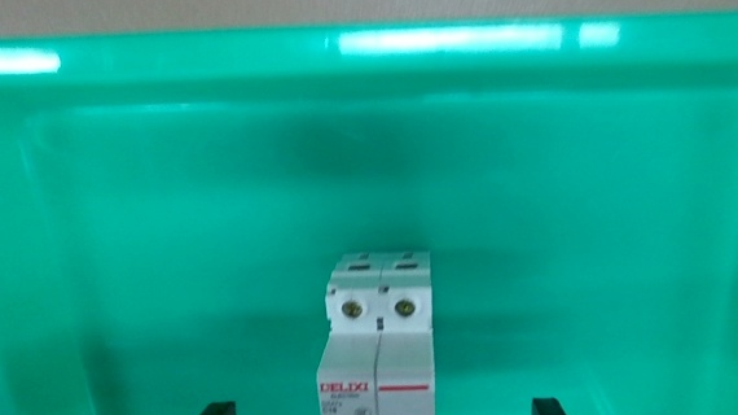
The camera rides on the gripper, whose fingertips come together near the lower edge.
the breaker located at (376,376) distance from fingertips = 21 mm
